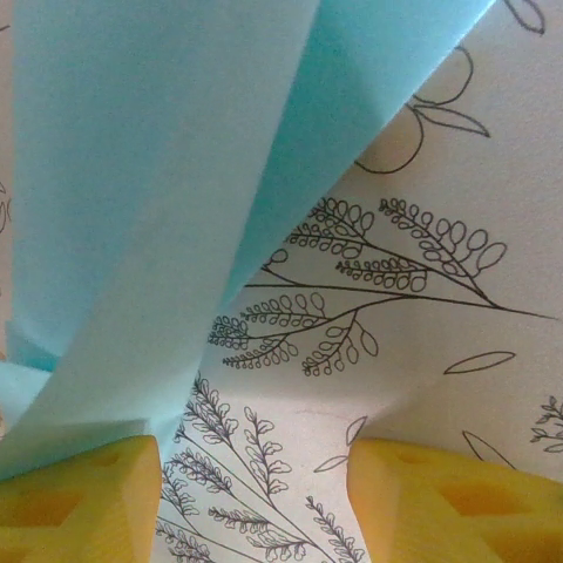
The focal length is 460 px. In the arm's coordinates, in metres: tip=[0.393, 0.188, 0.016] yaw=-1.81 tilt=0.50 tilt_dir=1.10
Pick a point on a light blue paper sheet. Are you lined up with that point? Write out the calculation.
Light blue paper sheet: pixel (155, 146)
Where the gripper would land: (275, 438)
Gap right in the picture: about -0.018 m
Gap up in the picture: about 0.061 m
Picture right, in the arm's axes = (cos(yaw), sin(yaw)) = (cos(-1.81), sin(-1.81)) = (-0.237, -0.972)
Picture up, in the arm's axes = (-sin(yaw), cos(yaw)) = (0.972, -0.237)
Move = gap right * picture right + gap up * picture up = -0.018 * (-0.237, -0.972) + 0.061 * (0.972, -0.237) = (0.064, 0.003) m
Goal = tip + move = (0.393, 0.188) + (0.064, 0.003) = (0.457, 0.191) m
Distance to move = sqrt(0.064^2 + 0.003^2) = 0.064 m
Lined up (within 0.02 m)? 0.064 >= 0.02, so no
